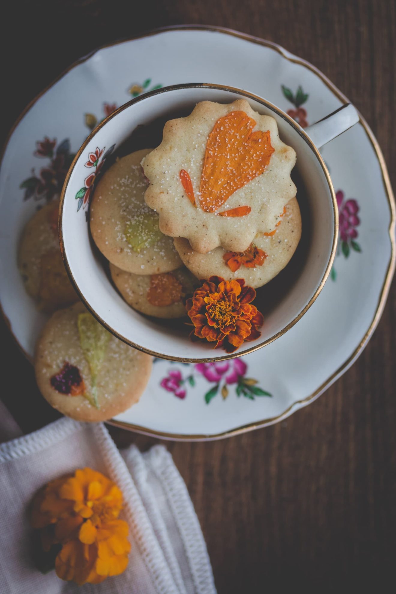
Is the cookie @ (x=220, y=176) more remote from the camera than the dried flower piece @ (x=92, y=346)? Format: JSON
=> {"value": false}
Is pixel (x=152, y=405) more remote from the camera than pixel (x=162, y=174)? Format: JSON
=> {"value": true}
Is pixel (x=343, y=470) more remote from the camera than the white teacup @ (x=287, y=290)? Format: JSON
=> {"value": true}
What distance separates the orange marigold flower @ (x=82, y=526) from the camera, in metres? Format: JSON
=> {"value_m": 0.241}
